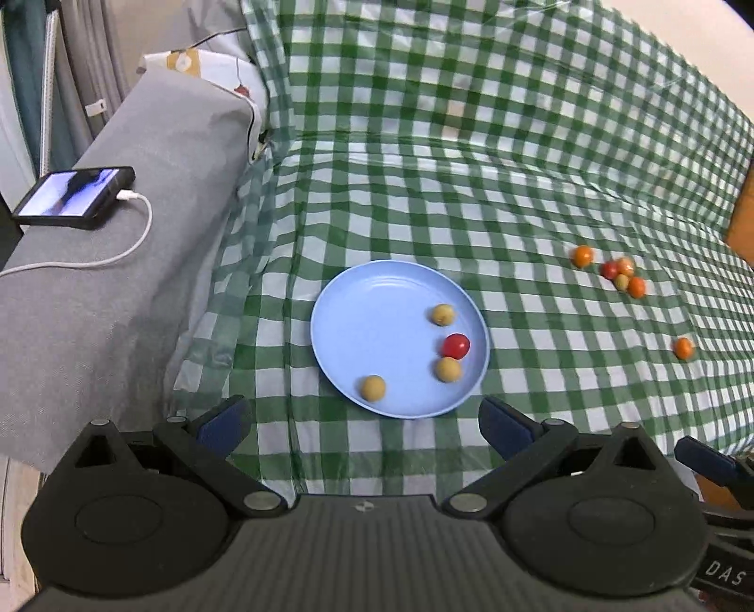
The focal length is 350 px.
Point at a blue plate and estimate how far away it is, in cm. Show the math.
Pixel: (370, 319)
Opposite edges: (311, 323), (489, 355)
Apparent size = √((489 − 311)² + (355 − 323)²) = 181 px
True size ≈ 19.6 cm
Depth = focal length × true size ÷ apparent size = 350 × 19.6 ÷ 181 = 37.9 cm
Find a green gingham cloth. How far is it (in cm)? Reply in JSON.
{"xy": [472, 141], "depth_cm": 62.5}
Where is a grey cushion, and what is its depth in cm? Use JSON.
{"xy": [87, 345], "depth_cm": 20.3}
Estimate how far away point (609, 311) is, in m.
0.460
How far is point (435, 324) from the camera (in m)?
0.405
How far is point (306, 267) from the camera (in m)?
0.417
